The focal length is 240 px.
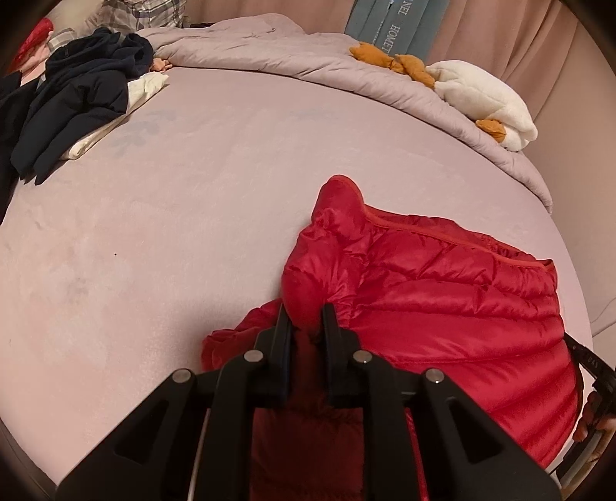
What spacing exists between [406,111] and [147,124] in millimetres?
574

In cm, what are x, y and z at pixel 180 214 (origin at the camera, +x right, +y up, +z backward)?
(-11.5, 3.5, -19.0)

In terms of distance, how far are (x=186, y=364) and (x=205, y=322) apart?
33 millimetres

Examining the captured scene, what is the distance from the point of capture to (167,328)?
136mm

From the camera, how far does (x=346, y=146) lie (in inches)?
12.30

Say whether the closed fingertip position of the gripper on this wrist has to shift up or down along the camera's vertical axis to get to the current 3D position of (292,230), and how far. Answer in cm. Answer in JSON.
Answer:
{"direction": "up", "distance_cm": 5.5}

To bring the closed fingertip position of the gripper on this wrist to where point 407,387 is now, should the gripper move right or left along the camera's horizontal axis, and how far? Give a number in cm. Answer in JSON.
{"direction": "right", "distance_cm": 3.3}

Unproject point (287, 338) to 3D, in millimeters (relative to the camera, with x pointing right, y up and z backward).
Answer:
(-8, -33, -88)

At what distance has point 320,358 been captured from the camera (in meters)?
0.094

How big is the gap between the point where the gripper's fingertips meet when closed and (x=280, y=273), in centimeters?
5.9

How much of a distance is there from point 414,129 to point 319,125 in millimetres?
254

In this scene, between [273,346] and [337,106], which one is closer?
[273,346]

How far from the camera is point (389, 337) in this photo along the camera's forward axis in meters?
0.134

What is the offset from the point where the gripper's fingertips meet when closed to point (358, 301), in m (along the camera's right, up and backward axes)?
(0.032, 0.003, -0.017)

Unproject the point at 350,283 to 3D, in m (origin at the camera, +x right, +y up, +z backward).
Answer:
(0.026, -0.019, -0.148)

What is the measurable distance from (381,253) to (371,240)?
0.012 metres

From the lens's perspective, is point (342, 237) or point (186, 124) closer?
point (342, 237)

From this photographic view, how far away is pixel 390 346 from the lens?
0.427 feet

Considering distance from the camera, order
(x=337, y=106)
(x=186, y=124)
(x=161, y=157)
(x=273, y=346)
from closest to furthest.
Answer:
(x=273, y=346), (x=161, y=157), (x=186, y=124), (x=337, y=106)

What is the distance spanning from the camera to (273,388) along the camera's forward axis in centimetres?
6.5

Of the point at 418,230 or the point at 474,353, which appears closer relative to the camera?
the point at 474,353

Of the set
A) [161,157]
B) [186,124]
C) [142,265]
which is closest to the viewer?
[142,265]

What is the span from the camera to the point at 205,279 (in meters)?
0.164

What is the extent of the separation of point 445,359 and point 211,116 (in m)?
0.403

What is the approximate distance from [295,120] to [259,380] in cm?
35.9

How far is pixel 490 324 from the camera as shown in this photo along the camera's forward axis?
0.469ft

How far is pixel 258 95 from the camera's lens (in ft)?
1.184
